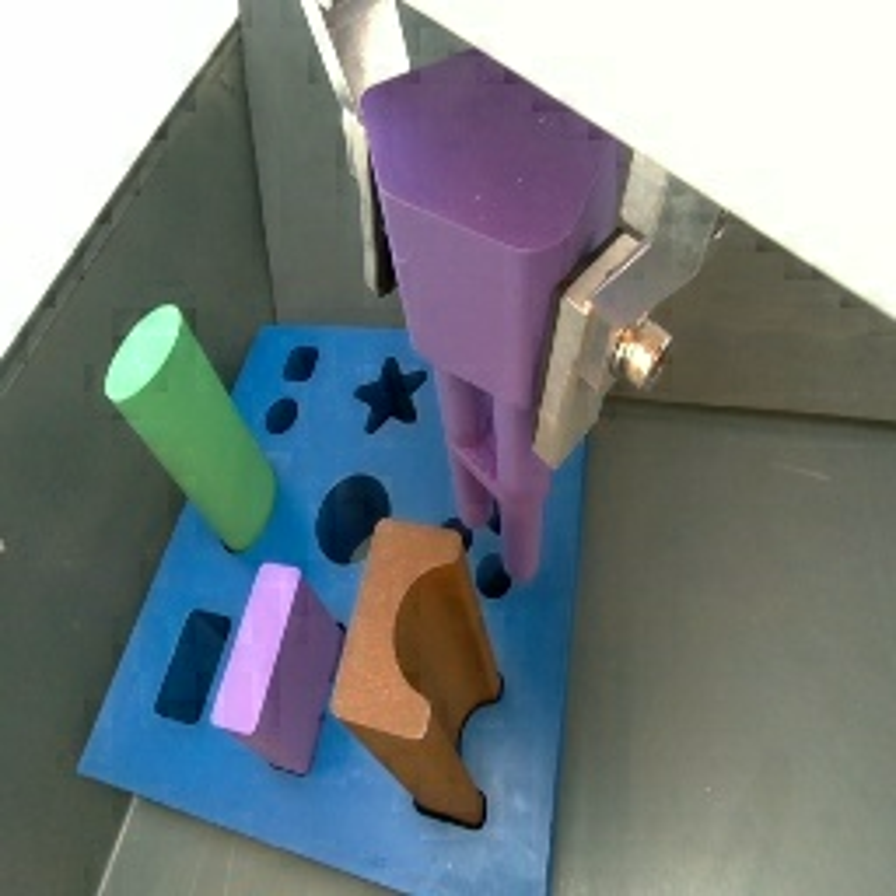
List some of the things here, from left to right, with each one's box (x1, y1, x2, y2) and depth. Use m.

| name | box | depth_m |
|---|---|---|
| blue peg board | [80, 326, 584, 896] | 0.344 |
| green cylinder | [105, 304, 276, 550] | 0.236 |
| purple rectangular block | [210, 564, 343, 774] | 0.223 |
| brown arch block | [332, 518, 500, 826] | 0.183 |

